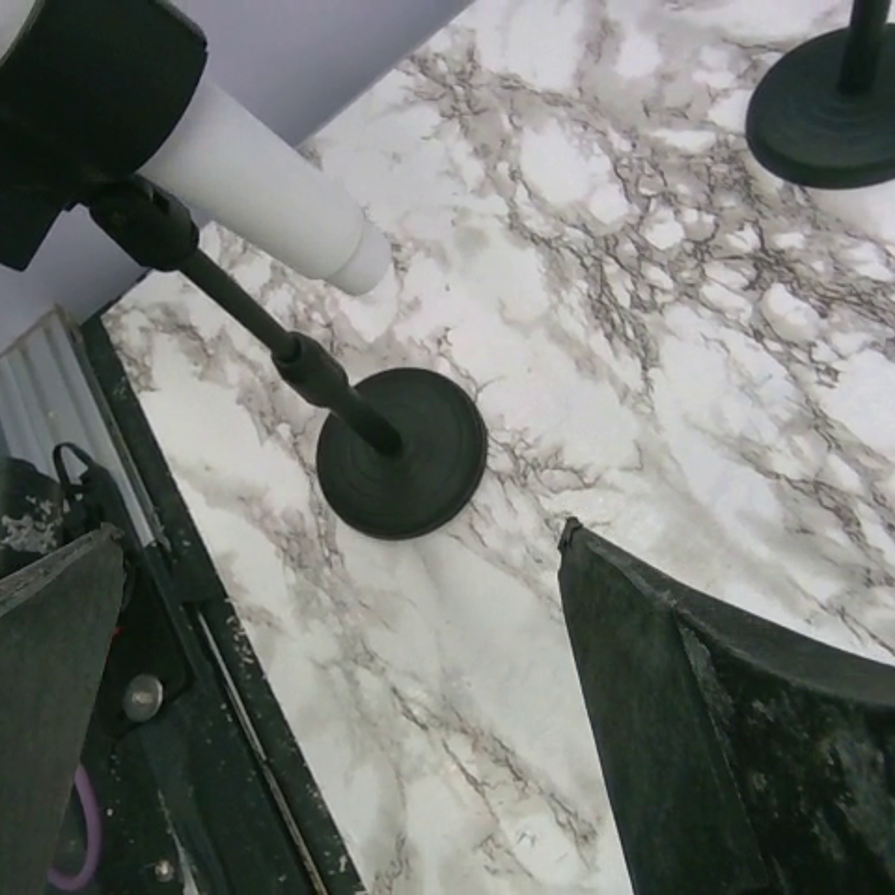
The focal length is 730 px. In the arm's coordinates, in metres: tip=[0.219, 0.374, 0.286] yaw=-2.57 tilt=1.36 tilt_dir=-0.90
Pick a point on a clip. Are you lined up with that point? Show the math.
Clip: pixel (45, 112)
Where the gripper would land, going straight down: (565, 707)
Error right in the image ≈ -0.066 m
Error up in the image ≈ 0.115 m
Image right, in the arm's axes = (cos(yaw), sin(yaw)) = (cos(-2.57), sin(-2.57)) = (-0.841, -0.541)
Image up, in the arm's axes = (-sin(yaw), cos(yaw)) = (0.541, -0.841)
Move = error right * image right + error up * image up = -0.066 * (-0.841, -0.541) + 0.115 * (0.541, -0.841) = (0.118, -0.061) m
Target = tip + move = (0.219, 0.374) + (0.118, -0.061) = (0.337, 0.313) m
Distance to move = sqrt(0.118^2 + (-0.061)^2) = 0.133 m
Lined up (within 0.02 m)? 0.133 >= 0.02, so no
